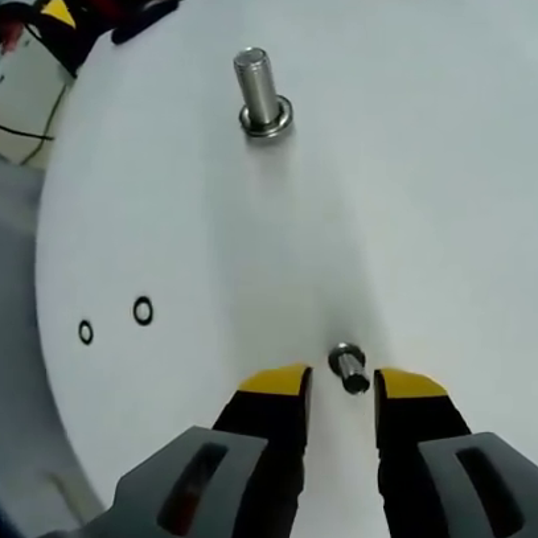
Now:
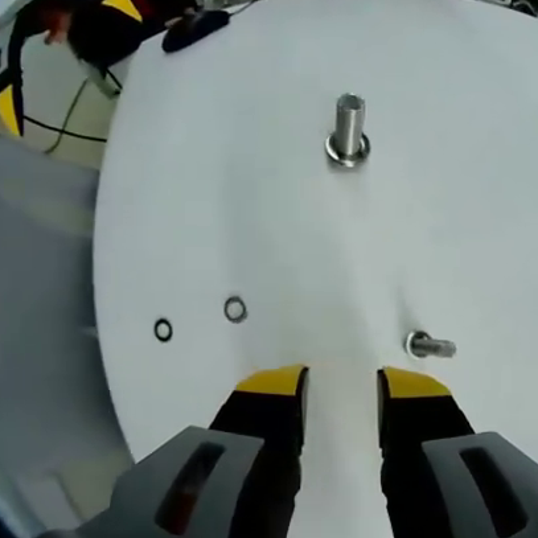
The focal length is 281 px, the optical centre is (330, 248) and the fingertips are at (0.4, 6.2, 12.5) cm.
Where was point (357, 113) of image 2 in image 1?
[258, 68]
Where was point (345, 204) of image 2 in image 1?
[269, 183]
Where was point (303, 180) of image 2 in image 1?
[233, 161]
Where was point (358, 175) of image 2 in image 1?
[284, 149]
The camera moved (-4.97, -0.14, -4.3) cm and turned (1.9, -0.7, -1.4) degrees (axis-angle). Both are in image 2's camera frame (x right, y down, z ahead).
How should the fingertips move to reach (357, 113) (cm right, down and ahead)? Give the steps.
Same point in image 1: (258, 68)
Lens distortion: too large to triangulate
Depth ~ 16.5 cm
Right of the camera ~ 1.8 cm
Down from the camera ~ -8.7 cm
From the fingertips = (right, down, depth) - fingertips = (1.8, -8.7, 16.5) - (0.4, 6.2, 12.5) = (1.4, -14.9, 4.0) cm
Is that point where the fingertips would close? no
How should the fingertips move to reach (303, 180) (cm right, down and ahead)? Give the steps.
Same point in image 1: (233, 161)
Lens distortion: too large to triangulate
Depth ~ 22.2 cm
Right of the camera = (x - centre x) * depth / focal length = (303 - 330) * 22.2 / 281 = -2.1 cm
Down from the camera = (y - centre y) * depth / focal length = (180 - 248) * 22.2 / 281 = -5.4 cm
From the fingertips = (right, down, depth) - fingertips = (-2.1, -5.4, 22.2) - (0.4, 6.2, 12.5) = (-2.5, -11.6, 9.7) cm
Is that point where the fingertips would close? no
